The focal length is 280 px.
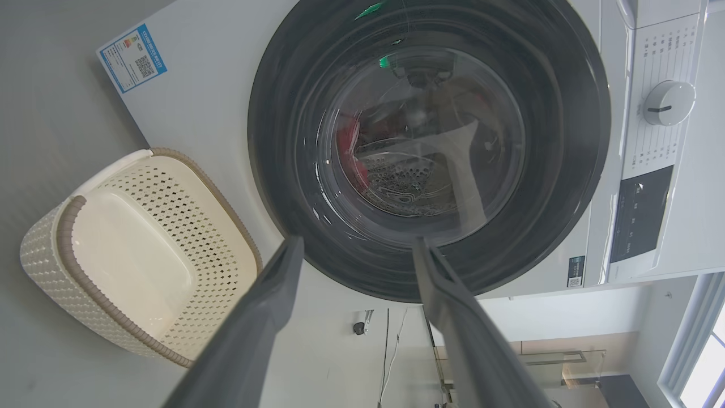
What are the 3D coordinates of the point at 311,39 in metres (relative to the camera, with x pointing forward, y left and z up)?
(0.312, 0.056, 0.178)

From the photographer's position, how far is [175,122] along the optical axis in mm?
384

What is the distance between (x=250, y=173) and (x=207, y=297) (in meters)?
0.20

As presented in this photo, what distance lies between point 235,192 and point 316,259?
0.17 meters

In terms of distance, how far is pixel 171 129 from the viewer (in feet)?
1.28

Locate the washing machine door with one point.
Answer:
[425, 142]

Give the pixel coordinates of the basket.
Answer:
(65, 238)

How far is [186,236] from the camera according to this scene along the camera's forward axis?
453mm

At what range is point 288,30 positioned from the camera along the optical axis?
0.30 metres

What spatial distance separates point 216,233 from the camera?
452 millimetres

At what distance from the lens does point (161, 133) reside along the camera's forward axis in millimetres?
393

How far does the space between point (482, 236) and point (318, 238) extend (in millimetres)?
243

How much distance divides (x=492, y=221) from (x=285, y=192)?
30.2 cm

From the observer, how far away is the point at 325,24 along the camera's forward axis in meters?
0.30

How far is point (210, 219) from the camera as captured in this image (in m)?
0.44

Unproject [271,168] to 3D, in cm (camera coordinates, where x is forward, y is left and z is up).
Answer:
(38.5, 12.3, 4.0)
